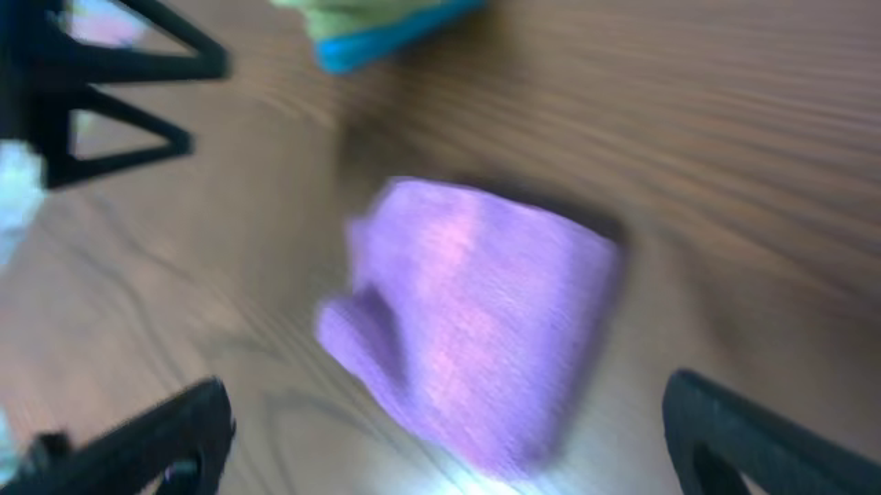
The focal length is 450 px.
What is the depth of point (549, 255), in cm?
21.3
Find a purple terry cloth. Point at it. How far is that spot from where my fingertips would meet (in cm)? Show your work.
Where the fingertips would meet: at (435, 409), depth ≈ 9.5 cm
Purple terry cloth: at (460, 329), depth ≈ 22.7 cm
Ahead = object depth - fingertip depth = 22.7 - 9.5 = 13.2 cm
Right of the fingertips ≈ 1.2 cm
Down from the fingertips ≈ 0.8 cm
Total distance = √(ahead² + right² + down²) = √(13.2² + 1.2² + 0.8²) = 13.3 cm
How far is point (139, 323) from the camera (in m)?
0.43
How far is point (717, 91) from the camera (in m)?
0.25
